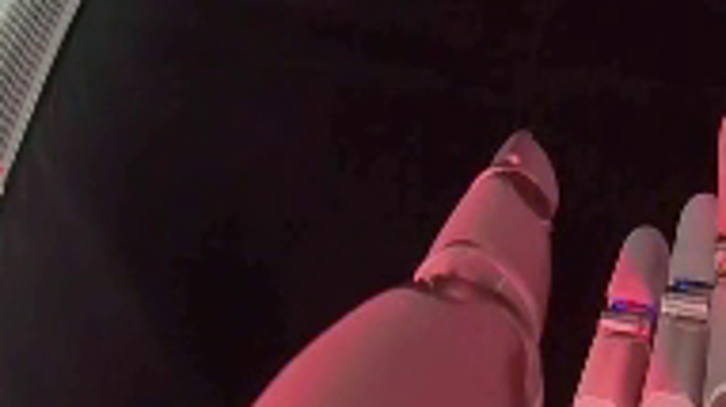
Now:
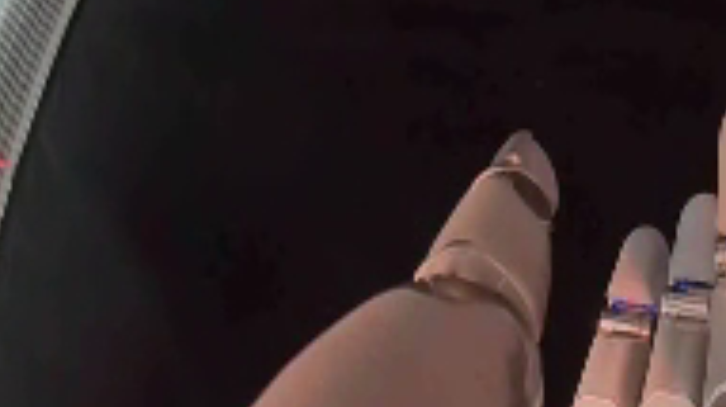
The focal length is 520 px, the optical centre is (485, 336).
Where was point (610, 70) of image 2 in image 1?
[601, 119]
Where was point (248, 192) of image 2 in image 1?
[239, 216]
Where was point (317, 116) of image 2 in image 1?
[309, 145]
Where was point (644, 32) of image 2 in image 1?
[636, 82]
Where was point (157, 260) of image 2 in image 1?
[146, 277]
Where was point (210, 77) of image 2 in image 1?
[205, 97]
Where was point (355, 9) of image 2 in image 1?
[351, 40]
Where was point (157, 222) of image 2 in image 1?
[147, 239]
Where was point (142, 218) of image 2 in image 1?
[132, 233]
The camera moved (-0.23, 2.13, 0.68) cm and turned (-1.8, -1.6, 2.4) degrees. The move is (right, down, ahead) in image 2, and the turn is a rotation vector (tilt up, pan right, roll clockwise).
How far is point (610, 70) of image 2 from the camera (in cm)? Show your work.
In image 1: (601, 119)
Lens distortion: too large to triangulate
Depth ≈ 59.9 cm
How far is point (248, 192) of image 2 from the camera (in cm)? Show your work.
In image 1: (239, 216)
Lens distortion: too large to triangulate
Depth ≈ 70.6 cm
